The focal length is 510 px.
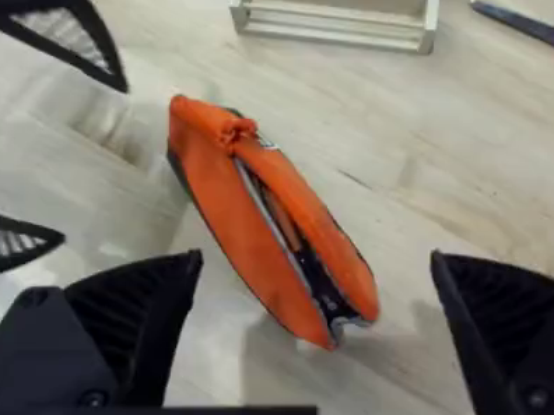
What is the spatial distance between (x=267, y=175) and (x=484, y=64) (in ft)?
0.849

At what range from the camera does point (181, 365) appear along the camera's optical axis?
42.5 centimetres

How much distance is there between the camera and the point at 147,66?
49.7 cm

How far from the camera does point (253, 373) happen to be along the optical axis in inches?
16.49

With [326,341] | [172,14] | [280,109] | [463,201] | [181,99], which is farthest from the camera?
[172,14]

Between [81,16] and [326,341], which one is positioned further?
[326,341]

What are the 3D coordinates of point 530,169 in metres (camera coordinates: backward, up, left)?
(-0.445, 0.034, -0.227)

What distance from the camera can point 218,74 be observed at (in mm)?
490

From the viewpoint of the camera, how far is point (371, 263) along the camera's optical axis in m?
0.434

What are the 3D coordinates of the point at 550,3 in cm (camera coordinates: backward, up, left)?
(-48.5, 19.9, -26.6)

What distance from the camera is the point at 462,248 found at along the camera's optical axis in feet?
1.416

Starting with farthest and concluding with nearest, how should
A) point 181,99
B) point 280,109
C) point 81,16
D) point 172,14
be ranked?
point 172,14 → point 280,109 → point 181,99 → point 81,16

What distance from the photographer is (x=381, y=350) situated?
1.365 ft

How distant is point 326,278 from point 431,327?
12.1cm

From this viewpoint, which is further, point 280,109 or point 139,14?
point 139,14

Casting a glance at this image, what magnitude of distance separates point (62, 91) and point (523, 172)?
0.431m

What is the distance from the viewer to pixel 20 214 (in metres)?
0.468

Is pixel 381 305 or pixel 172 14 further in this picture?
pixel 172 14

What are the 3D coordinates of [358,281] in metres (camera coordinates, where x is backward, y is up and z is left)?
(-0.354, -0.052, -0.057)

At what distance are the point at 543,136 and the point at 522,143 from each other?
0.83 inches

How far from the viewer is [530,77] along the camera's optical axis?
46.7cm

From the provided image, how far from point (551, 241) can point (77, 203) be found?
41.7 cm

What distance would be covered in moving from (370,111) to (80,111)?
0.268 metres
